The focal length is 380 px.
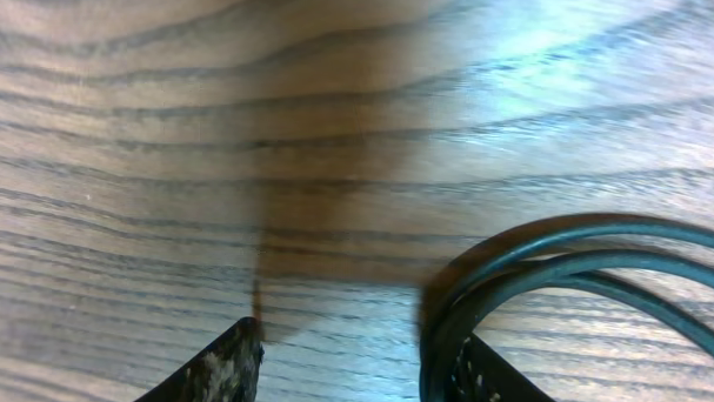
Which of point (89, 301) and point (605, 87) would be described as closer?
point (605, 87)

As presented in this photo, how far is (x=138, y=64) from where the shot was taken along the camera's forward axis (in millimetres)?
81

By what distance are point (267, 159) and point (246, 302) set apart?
3.8 cm

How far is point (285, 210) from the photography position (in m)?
0.089

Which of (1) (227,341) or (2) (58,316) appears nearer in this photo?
(1) (227,341)

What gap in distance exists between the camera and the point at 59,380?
0.109m

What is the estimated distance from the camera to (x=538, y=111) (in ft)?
0.257

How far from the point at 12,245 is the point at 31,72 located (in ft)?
0.149

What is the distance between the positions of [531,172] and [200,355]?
0.250 feet

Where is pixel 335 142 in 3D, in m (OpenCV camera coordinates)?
(-0.005, -0.013, 0.083)

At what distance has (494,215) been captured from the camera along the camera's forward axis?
86 millimetres

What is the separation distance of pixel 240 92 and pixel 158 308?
0.200ft

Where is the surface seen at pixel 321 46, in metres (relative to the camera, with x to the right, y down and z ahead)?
(-0.007, -0.031, 0.077)

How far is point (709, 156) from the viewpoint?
7.9cm

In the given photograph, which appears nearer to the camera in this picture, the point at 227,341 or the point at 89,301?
the point at 227,341

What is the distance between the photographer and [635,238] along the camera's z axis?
0.278ft

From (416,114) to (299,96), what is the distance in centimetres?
2.5

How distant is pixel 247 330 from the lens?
0.084 metres

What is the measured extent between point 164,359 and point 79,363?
0.086 feet

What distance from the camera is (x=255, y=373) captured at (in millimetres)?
91

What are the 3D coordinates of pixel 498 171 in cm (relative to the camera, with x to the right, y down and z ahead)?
(3.0, -0.6, 8.2)
